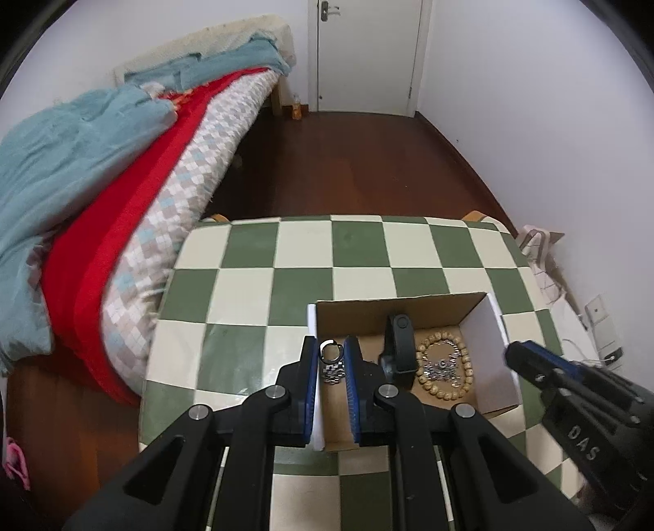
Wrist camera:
In the actual world, the spot at pixel (411,177) is how far from the spot at pixel (375,425)?
Options: 1.377 meters | 4.775 meters | 2.564 meters | 0.739 meters

1.377 meters

In the actual world, the spot at pixel (532,191) is how far from the spot at pixel (377,95)?
Options: 6.105 meters | 3.075 meters | 1.549 meters

1.549 meters

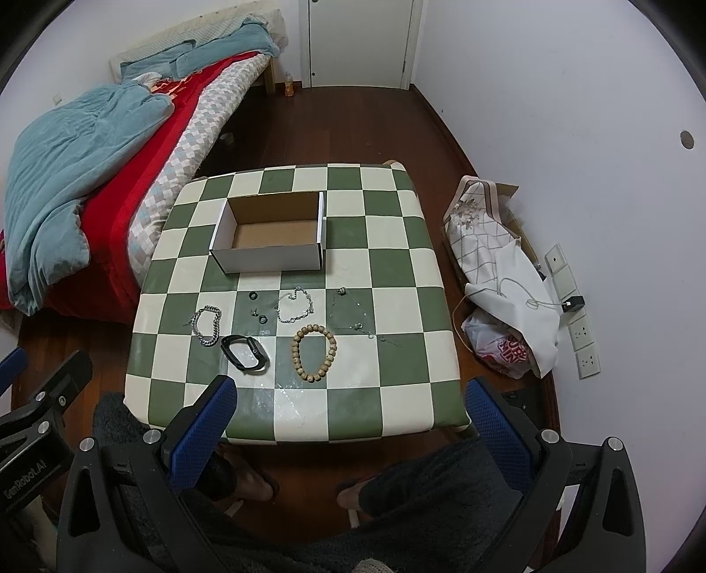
In the actual world, the spot at pixel (187,426) is how far from the spot at pixel (229,181)?
Options: 0.341 meters | 0.185 meters | 0.629 meters

0.629 meters

In the actual world, the spot at pixel (266,160) is how far from the spot at pixel (368,429)?
Options: 0.667 meters | 1.389 meters

1.389 meters

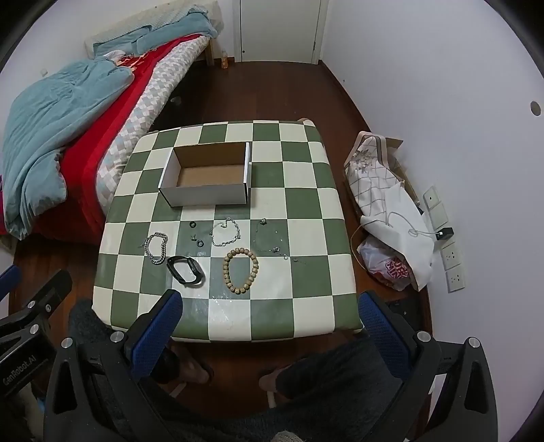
In the actual world, the spot at pixel (324,283) is how far from the spot at pixel (291,111)?
Options: 4.509 meters | 8.338 meters | 1.318 meters | 2.438 meters

1.318 meters

In the actual world, the spot at pixel (225,297) is how far from the spot at pixel (219,95)?
Options: 0.837 meters | 1.613 meters

1.613 meters

